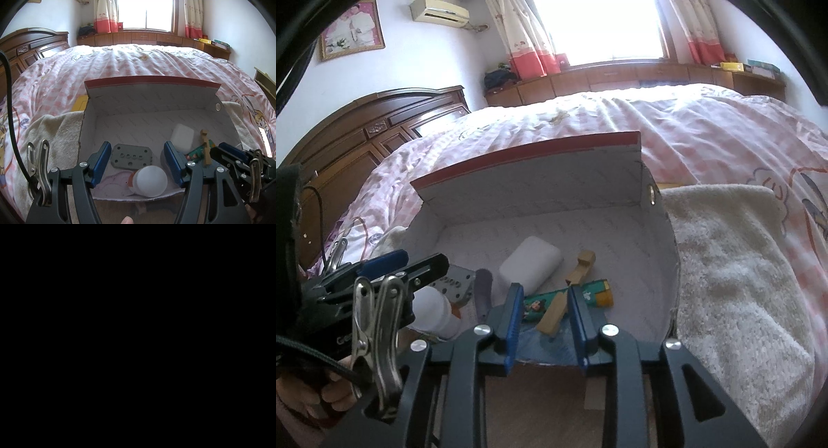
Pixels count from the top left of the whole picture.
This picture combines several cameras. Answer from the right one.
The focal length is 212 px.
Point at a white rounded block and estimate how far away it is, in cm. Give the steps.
Location: (531, 267)
Edges: (513, 251), (546, 281)
Span in the image = sqrt((546 - 513)^2 + (281 - 251)^2) = 45 px
Actual span ≈ 4.1 cm
Depth = focal length * actual span / span in the image = 212 * 4.1 / 45 = 19.3 cm
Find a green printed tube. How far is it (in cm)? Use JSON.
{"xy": [592, 294], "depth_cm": 15.3}
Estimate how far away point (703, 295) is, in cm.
13.1
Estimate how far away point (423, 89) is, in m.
1.104
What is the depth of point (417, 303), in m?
0.151
